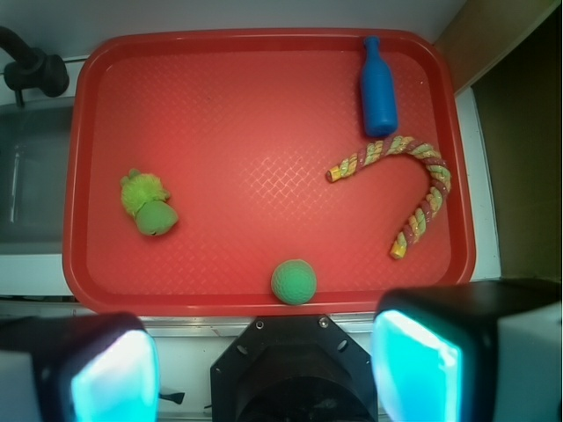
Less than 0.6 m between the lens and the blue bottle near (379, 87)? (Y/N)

Y

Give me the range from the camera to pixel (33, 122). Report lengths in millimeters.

I'd estimate 307 mm.

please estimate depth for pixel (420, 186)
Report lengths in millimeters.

I'd say 298 mm.

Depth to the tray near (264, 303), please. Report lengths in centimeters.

Roughly 27.0 cm.

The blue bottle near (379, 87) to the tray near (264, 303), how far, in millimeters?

The distance is about 239 mm.

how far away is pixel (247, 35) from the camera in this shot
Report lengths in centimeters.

Somewhere near 30.6 cm.

